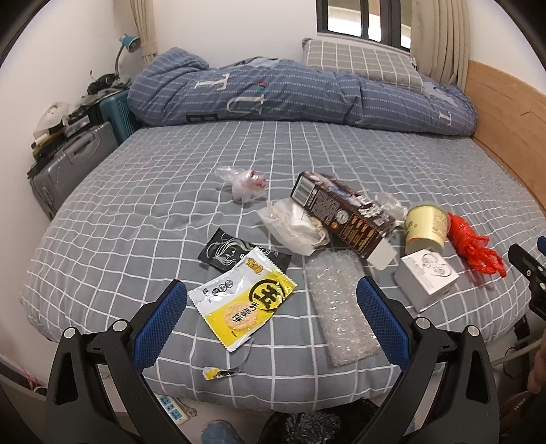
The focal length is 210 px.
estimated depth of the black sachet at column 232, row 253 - 28.8 cm
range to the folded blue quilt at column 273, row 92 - 68.8 cm
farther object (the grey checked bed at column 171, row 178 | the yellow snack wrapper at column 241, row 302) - the grey checked bed
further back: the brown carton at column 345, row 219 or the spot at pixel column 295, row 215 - the spot at pixel column 295, row 215
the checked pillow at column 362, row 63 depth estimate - 72.7 cm
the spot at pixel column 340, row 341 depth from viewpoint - 20.2 cm
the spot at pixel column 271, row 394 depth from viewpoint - 17.7 cm
